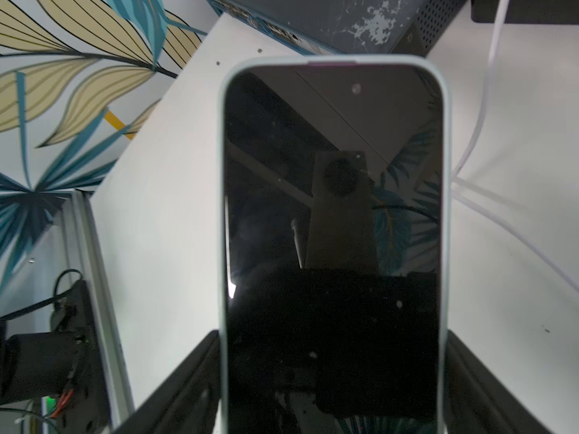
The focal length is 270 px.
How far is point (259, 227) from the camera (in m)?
0.085
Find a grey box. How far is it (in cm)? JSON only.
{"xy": [349, 3], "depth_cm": 24.4}
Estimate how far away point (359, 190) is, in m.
0.083
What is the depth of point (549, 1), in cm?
18.8
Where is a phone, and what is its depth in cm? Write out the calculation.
Pixel: (333, 289)
Edge pixels: (225, 243), (447, 245)
Span in pixels = √((447 − 225)² + (245 − 243)²) = 222 px
Actual span ≈ 6.9 cm
Depth = focal length × actual span / span in pixels = 270 × 6.9 / 222 = 8.4 cm
